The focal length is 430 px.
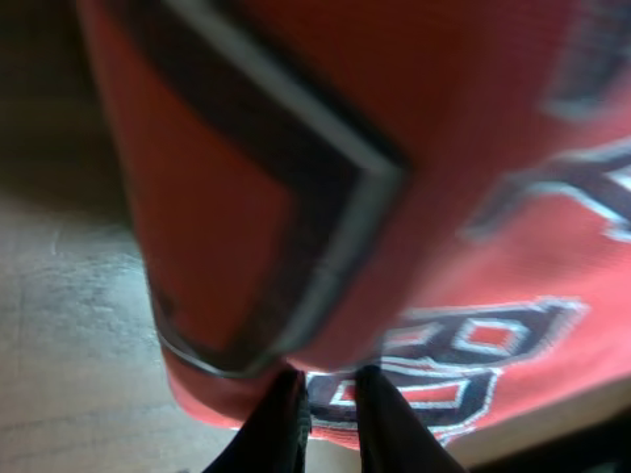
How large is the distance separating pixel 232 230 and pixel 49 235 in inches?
1.37

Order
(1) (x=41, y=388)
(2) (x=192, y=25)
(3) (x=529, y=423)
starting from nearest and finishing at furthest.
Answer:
1. (2) (x=192, y=25)
2. (1) (x=41, y=388)
3. (3) (x=529, y=423)

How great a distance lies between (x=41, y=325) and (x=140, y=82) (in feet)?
0.199

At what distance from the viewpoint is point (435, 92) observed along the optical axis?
0.076 metres

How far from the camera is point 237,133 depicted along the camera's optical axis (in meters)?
0.073

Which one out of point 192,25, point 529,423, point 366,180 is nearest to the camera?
point 192,25

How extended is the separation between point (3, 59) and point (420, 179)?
73 mm

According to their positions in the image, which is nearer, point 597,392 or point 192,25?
point 192,25

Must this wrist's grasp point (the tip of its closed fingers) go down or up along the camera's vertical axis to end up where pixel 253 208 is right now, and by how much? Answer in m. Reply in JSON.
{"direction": "up", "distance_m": 0.039}

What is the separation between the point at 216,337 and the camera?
0.097 meters

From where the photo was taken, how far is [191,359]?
10.2 cm

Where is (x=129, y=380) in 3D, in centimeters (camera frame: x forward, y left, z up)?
(11.2, 4.8, -3.7)

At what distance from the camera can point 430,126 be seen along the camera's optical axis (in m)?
0.080

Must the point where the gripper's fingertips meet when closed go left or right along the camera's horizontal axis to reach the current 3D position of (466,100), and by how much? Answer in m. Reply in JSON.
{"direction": "right", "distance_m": 0.025}

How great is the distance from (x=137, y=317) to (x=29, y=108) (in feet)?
0.165

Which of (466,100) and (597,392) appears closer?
(466,100)

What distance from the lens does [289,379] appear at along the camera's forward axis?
0.086 m

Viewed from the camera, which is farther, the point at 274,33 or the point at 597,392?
the point at 597,392

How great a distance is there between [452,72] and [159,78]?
49 mm

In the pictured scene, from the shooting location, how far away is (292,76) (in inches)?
2.72

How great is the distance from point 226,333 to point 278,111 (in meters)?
0.051

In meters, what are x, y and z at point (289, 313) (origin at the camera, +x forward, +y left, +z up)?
(0.095, 0.006, -0.017)

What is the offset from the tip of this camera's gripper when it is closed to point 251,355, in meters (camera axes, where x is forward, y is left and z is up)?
(0.004, 0.017, 0.007)

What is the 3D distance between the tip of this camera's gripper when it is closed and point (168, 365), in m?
0.043

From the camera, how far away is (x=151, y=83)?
67 millimetres

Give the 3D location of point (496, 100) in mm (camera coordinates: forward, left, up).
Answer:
(80, -35, 26)

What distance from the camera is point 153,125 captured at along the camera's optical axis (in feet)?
0.233
